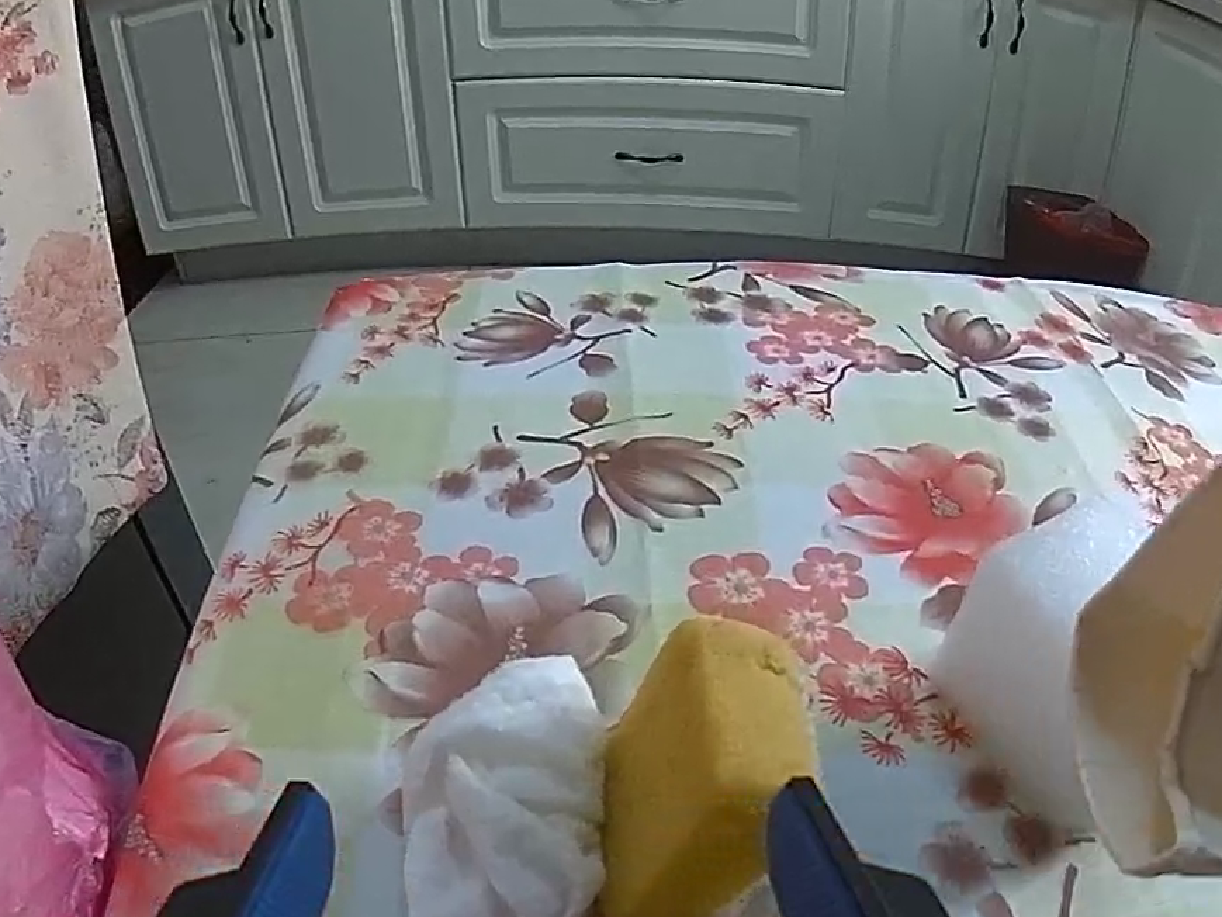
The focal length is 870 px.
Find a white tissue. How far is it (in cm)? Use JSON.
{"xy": [504, 778], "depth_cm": 18.3}
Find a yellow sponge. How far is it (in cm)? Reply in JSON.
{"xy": [715, 727], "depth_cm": 15.9}
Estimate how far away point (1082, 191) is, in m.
1.403
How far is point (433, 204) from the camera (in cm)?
163.6
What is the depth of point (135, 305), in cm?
180.5
